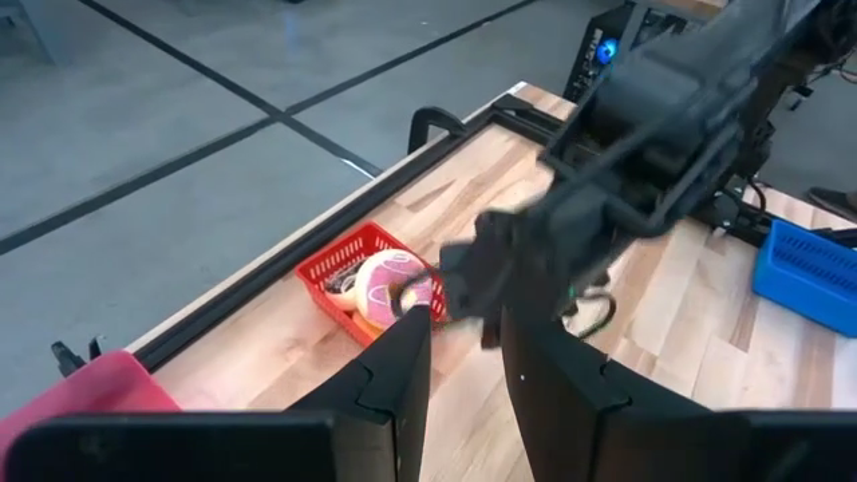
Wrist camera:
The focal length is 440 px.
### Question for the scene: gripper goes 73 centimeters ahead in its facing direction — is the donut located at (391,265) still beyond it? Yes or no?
no

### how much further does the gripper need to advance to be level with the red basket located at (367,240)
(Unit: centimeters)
38.2

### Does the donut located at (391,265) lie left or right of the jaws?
left

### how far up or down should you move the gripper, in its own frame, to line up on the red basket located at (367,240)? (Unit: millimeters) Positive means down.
112

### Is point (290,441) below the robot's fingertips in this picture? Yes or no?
yes

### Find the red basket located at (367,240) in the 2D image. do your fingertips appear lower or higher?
lower

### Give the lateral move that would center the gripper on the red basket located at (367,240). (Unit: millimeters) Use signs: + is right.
-86

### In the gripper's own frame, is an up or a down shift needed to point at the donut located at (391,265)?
down

